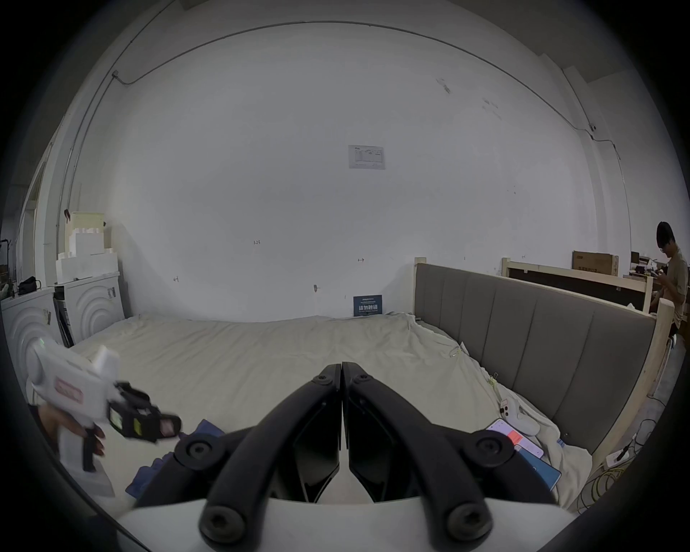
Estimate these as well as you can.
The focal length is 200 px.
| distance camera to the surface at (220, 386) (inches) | 19.5 |
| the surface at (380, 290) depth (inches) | 48.6 |
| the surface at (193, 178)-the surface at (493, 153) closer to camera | surface at (193, 178) |
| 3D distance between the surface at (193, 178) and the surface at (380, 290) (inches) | 57.3 |
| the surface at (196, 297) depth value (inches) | 43.9 |
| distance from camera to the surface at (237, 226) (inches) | 43.1 |
